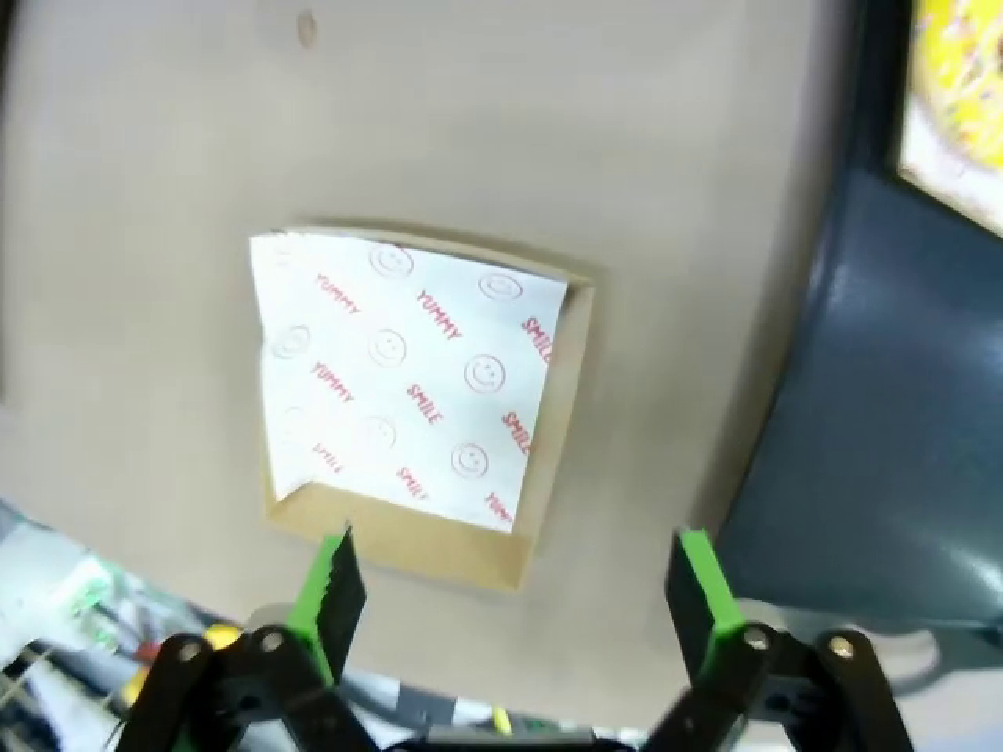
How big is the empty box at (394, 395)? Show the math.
Actual size ≈ 13.7 cm
Endpoints: (259, 369), (567, 429)
Apparent size = sqrt((567 - 259)^2 + (429 - 369)^2) = 314 px
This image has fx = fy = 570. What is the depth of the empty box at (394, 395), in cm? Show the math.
Distance from the camera = focal length * actual size / apparent size = 570 * 13.7 / 314 = 24.9 cm
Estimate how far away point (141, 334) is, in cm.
27.0
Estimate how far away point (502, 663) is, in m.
0.30
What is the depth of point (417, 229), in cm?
23.1
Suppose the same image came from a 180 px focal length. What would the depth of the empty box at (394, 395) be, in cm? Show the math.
Distance from the camera = focal length * actual size / apparent size = 180 * 13.7 / 314 = 7.9 cm
